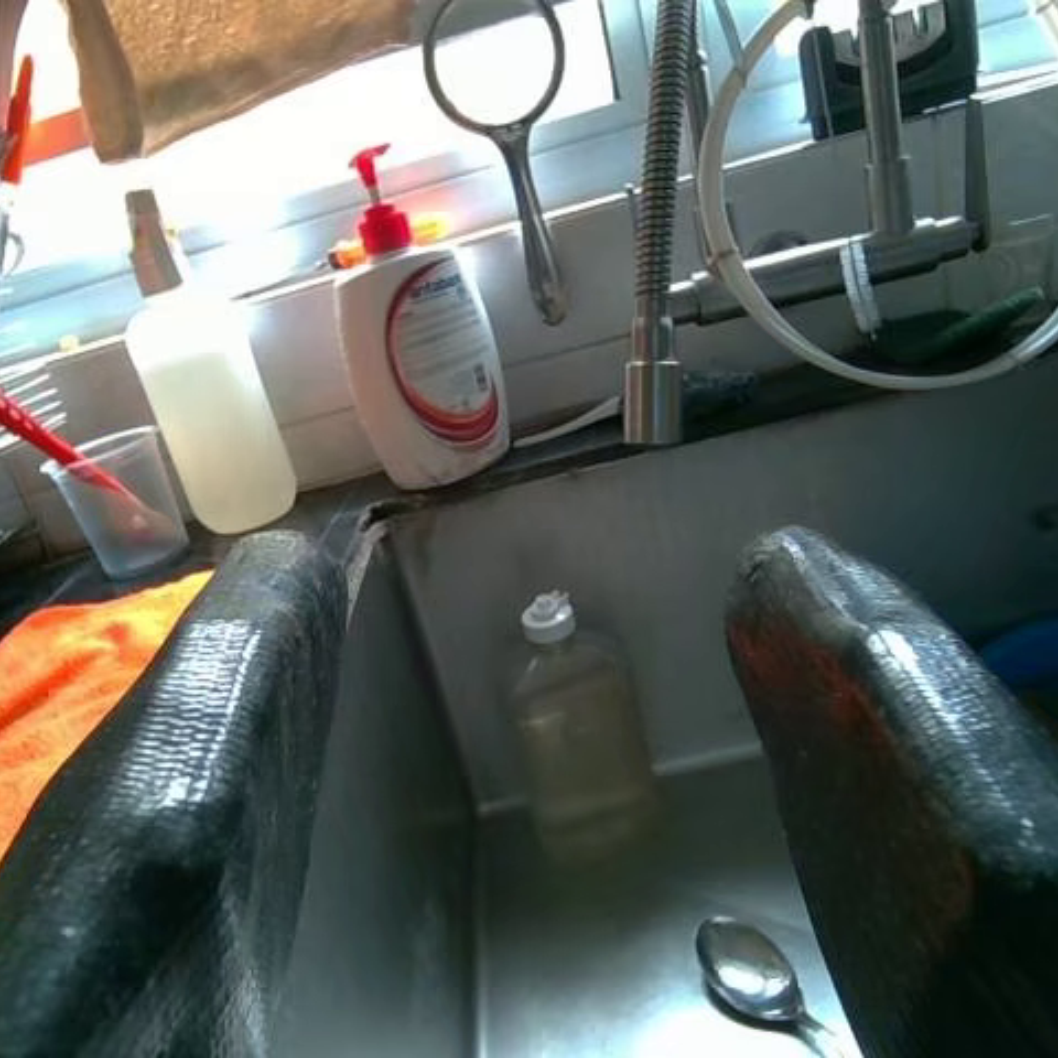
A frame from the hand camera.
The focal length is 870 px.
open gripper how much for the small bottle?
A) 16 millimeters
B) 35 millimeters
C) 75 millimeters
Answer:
C) 75 millimeters
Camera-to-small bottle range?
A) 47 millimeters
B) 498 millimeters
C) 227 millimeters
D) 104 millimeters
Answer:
B) 498 millimeters
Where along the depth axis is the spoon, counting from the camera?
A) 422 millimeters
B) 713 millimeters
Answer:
A) 422 millimeters
